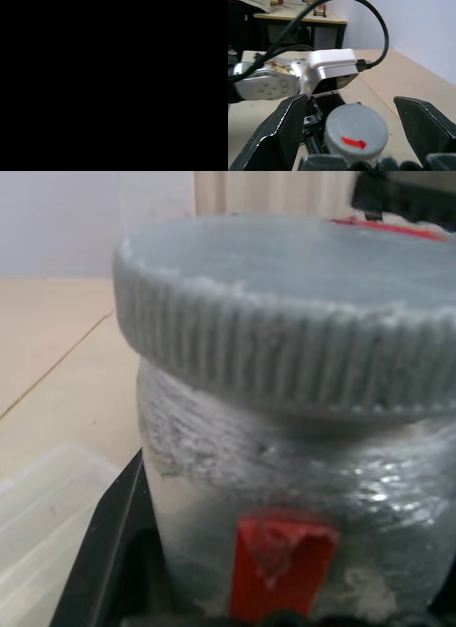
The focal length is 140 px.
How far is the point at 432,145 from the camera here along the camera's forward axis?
0.216 feet

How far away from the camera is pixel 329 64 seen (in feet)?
0.395

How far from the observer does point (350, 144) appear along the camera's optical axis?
0.096m

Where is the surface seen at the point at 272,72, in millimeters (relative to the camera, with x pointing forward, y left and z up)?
(184, 90, 17)

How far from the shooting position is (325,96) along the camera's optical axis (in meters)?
0.174

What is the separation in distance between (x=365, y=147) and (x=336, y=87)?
2.74 inches

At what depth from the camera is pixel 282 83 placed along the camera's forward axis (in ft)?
0.650

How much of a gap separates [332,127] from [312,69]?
51mm

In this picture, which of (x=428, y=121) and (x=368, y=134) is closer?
(x=428, y=121)

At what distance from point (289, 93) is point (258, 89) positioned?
4.3 cm

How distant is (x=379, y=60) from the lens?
7.25 inches

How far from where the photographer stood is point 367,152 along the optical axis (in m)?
0.092

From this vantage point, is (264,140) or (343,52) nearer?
(264,140)

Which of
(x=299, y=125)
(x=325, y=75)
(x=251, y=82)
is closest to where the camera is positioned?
(x=299, y=125)

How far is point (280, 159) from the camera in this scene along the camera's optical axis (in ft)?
0.201

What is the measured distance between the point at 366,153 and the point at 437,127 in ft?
0.155

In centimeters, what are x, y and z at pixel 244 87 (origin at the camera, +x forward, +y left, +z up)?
(19.1, 13.2, -0.3)

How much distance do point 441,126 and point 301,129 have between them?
0.075 meters

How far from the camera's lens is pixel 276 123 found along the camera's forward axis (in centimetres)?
6.1

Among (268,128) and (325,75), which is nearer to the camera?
(268,128)

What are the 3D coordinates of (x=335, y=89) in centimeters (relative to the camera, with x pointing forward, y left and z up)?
(15.3, 0.6, -0.4)

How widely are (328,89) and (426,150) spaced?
0.327ft

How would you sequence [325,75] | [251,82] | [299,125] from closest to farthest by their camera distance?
[299,125]
[325,75]
[251,82]
